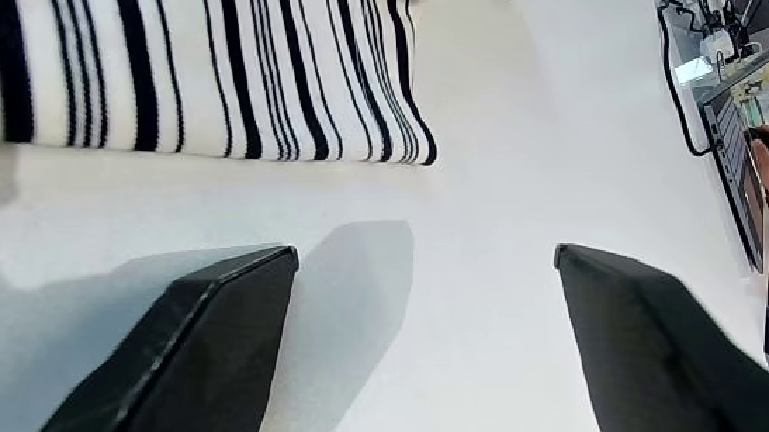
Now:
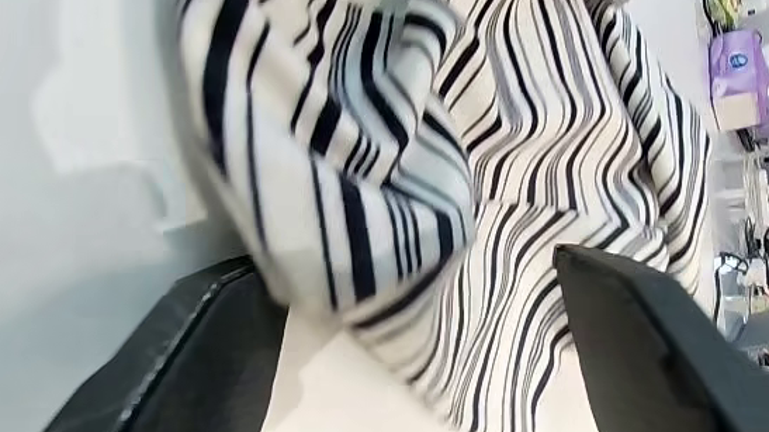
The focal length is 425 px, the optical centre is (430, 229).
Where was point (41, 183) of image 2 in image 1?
out of view
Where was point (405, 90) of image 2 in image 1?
out of view
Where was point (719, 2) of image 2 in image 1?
out of view
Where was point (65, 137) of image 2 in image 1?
out of view
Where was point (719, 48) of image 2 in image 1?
out of view
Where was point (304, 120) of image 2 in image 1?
out of view
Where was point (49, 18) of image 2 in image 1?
out of view
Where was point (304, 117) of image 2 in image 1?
out of view
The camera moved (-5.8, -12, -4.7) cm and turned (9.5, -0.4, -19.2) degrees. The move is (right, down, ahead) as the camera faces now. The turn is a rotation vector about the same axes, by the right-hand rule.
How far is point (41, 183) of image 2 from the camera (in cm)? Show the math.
Match in image 1: out of view, so can't triangulate
Depth ≈ 7.1 cm
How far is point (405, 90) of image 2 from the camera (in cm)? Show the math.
Match in image 1: out of view, so can't triangulate
Depth ≈ 9.8 cm
